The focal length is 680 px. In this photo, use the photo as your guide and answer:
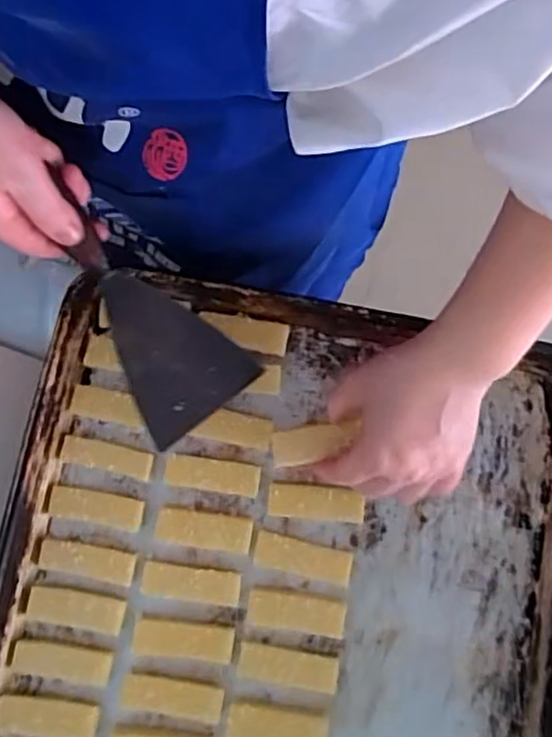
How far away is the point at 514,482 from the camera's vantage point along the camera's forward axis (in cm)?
53.1

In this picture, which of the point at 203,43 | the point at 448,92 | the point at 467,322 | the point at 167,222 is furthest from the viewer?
the point at 167,222

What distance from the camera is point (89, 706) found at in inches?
20.38

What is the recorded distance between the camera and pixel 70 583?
1.739 feet

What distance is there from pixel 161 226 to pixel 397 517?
28.7cm

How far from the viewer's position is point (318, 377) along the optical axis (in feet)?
1.784

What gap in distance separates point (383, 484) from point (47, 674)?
28.6 cm

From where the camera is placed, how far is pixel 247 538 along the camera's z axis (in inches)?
20.72

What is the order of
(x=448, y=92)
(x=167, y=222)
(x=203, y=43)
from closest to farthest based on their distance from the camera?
(x=203, y=43), (x=448, y=92), (x=167, y=222)

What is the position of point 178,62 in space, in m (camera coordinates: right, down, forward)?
(-0.036, -0.114, 0.241)

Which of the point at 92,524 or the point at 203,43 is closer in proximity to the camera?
the point at 203,43

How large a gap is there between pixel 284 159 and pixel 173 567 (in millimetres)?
310

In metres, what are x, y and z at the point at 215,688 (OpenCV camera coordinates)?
(-0.044, 0.229, 0.520)

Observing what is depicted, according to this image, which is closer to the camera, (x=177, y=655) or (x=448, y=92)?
(x=448, y=92)

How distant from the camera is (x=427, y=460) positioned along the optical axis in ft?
1.479

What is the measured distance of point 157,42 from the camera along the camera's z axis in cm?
22.9

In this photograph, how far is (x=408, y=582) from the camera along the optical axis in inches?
20.99

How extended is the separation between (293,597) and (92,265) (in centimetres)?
28.2

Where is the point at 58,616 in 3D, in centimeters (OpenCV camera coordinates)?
(-16.1, 18.0, 52.3)

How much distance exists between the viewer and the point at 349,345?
0.550 meters

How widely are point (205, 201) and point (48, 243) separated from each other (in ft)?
0.342

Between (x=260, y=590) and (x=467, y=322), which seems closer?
(x=467, y=322)

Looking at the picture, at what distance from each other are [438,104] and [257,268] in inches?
12.91
